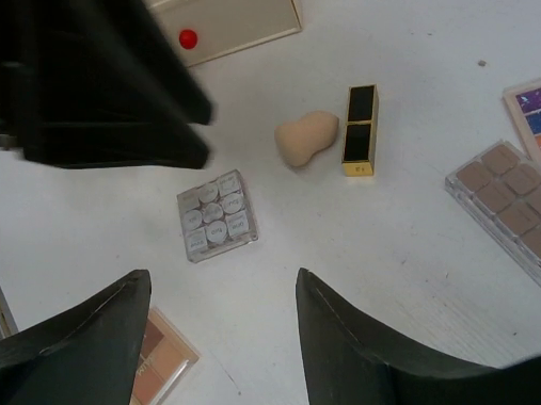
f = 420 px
Only counting the approach direction, the brown palette at (521, 206) is forward of the fingertip plane by 11.1 centimetres.
To be in line with the red knob, the fingertips should slide 5.1 centimetres to the left.
From the end effector fingertips to the peach-brown palette at (168, 356) it is 22.3 centimetres.
The approach depth from the fingertips to the red knob is about 34.6 centimetres.
